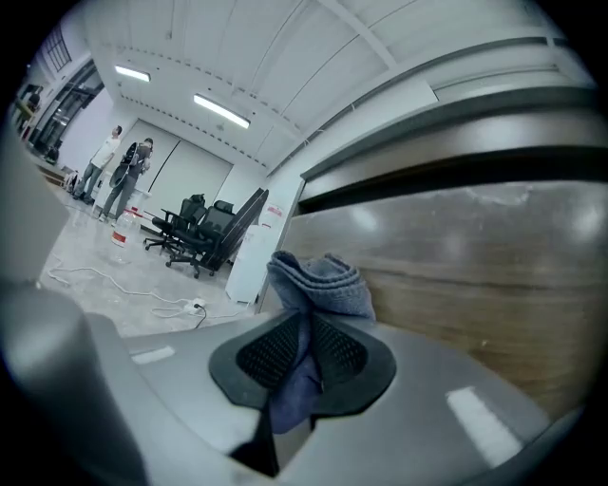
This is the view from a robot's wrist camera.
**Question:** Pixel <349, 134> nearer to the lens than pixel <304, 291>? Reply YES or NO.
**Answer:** NO

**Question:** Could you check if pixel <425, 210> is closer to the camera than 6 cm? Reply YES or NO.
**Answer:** NO

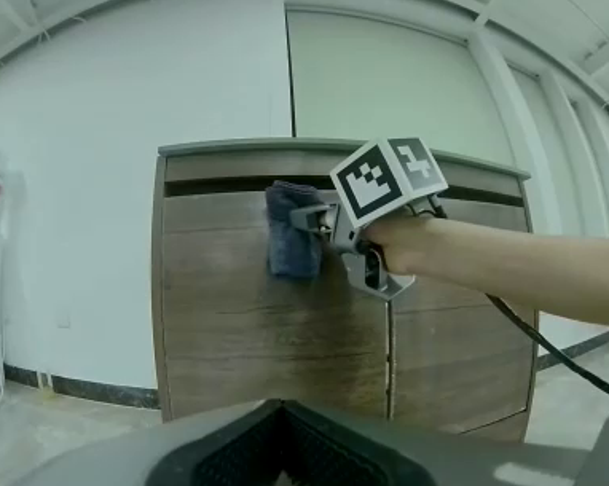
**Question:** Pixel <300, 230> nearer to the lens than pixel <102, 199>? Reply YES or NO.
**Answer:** YES

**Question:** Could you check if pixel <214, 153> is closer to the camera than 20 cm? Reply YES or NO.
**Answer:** NO

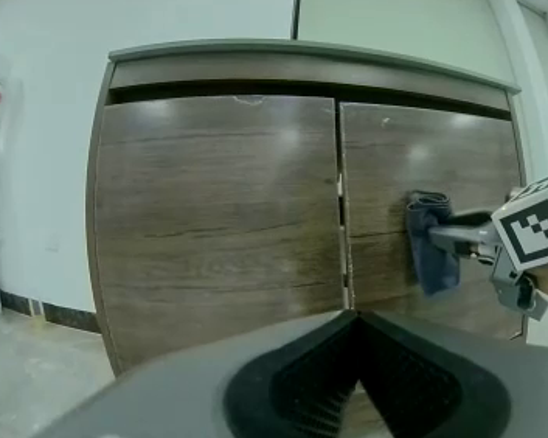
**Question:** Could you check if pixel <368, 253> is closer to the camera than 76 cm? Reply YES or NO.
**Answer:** YES

